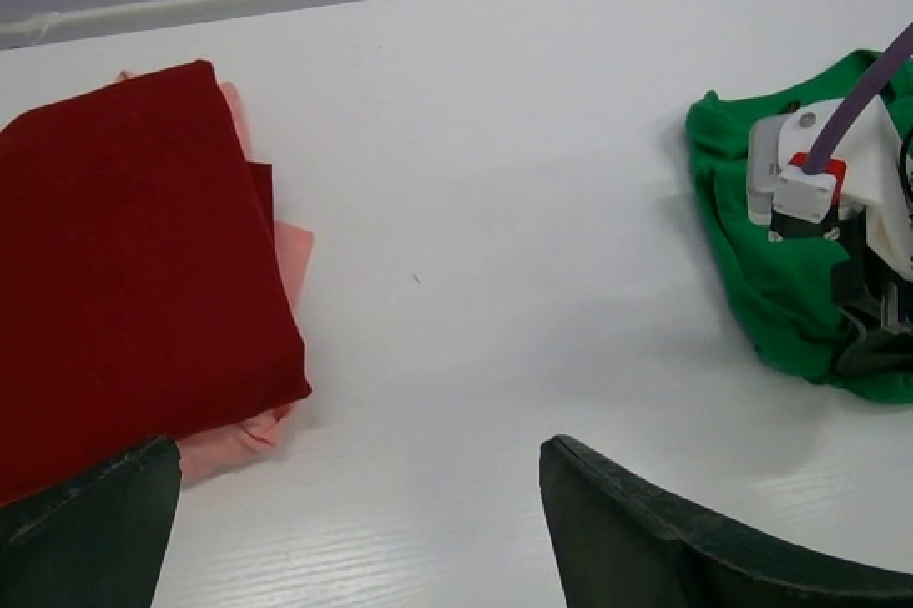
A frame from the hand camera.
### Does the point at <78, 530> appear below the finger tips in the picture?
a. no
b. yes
b

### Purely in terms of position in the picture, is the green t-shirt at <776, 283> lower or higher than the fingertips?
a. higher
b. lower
a

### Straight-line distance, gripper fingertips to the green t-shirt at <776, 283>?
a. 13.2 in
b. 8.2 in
a

